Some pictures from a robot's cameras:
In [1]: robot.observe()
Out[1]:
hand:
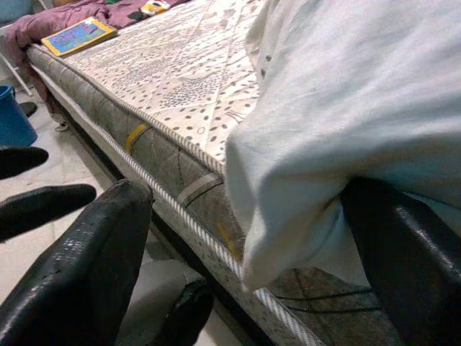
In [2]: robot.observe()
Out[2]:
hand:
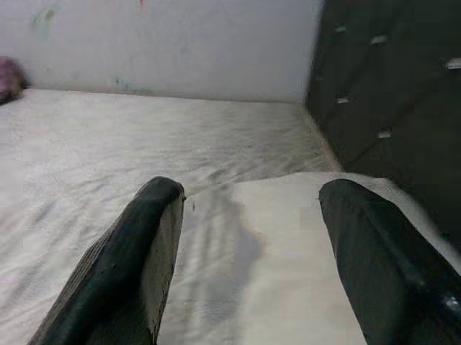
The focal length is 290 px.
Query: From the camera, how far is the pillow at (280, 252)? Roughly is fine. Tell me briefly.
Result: The camera is 390 millimetres from the pillow at (280, 252).
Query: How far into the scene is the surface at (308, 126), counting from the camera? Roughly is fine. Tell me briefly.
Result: I'd estimate 1092 millimetres.
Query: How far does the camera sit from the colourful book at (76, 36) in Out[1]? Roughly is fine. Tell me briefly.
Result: Depth: 871 millimetres.
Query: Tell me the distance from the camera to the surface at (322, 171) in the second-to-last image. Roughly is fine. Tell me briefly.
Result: Close to 82 millimetres.
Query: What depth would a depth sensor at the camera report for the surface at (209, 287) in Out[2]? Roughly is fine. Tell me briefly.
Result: Around 506 millimetres.
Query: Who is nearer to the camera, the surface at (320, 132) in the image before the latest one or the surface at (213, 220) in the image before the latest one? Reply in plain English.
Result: Looks like the surface at (320, 132) in the image before the latest one.
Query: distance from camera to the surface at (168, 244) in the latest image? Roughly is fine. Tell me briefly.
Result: The depth is 84 millimetres.
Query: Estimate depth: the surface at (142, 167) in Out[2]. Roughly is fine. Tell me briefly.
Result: About 812 millimetres.
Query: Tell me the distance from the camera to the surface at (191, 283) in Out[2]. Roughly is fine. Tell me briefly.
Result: Around 510 millimetres.
